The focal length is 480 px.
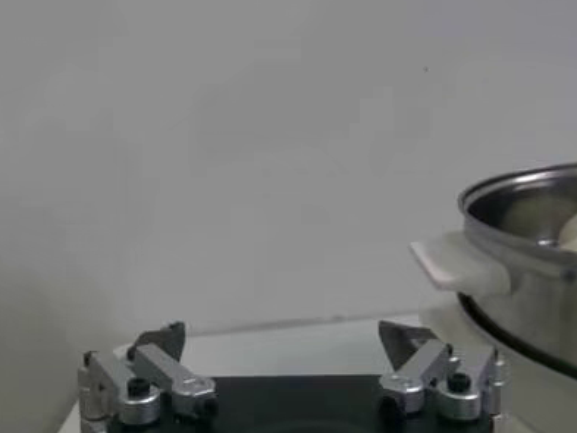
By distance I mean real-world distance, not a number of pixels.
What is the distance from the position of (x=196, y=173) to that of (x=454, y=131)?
1.091 ft

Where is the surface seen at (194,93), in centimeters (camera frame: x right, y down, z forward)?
(-11.7, -15.3, 59.2)

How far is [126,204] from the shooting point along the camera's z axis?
623 millimetres

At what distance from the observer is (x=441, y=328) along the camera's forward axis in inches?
14.35

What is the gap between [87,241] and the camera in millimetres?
634

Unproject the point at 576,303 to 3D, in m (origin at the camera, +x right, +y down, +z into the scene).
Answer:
(0.151, 0.045, 0.261)

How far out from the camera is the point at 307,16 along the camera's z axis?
576 millimetres

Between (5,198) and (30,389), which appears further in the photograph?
(30,389)

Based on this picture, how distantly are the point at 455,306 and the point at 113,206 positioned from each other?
44.3cm

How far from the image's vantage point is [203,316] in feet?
2.19

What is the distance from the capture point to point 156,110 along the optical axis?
23.42 inches

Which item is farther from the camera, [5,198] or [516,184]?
[5,198]

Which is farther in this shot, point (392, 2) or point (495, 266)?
point (392, 2)

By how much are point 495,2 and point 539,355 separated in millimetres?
455

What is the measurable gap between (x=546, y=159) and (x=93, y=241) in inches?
23.78

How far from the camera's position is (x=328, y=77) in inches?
23.44

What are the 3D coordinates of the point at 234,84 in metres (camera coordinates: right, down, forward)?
(-0.068, -0.163, 0.592)

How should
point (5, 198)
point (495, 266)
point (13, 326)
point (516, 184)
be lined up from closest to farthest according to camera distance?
point (495, 266)
point (516, 184)
point (5, 198)
point (13, 326)

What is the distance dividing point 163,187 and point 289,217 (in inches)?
6.69

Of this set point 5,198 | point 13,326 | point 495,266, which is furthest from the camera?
point 13,326

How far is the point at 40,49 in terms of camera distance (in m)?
0.57

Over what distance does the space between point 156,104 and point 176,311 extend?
282 mm

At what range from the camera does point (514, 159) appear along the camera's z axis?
635 mm
